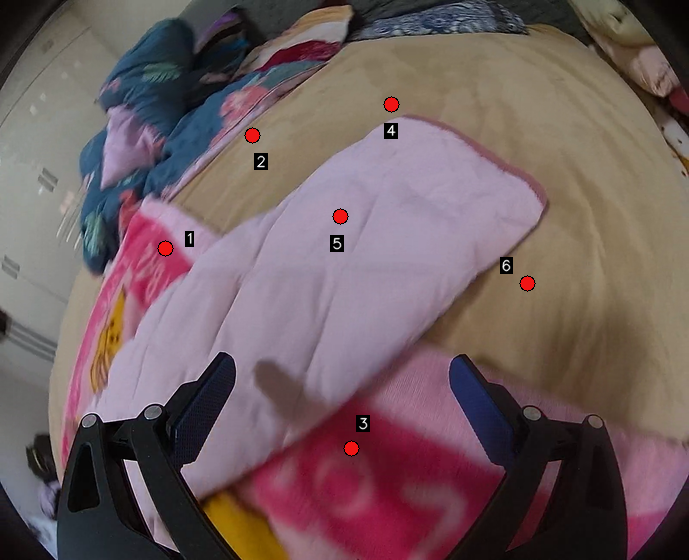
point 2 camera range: 0.37 metres.
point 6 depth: 0.12 metres.
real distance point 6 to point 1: 0.39 metres.
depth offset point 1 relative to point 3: 0.19 metres.
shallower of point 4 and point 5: Point 5.
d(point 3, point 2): 0.44 metres.
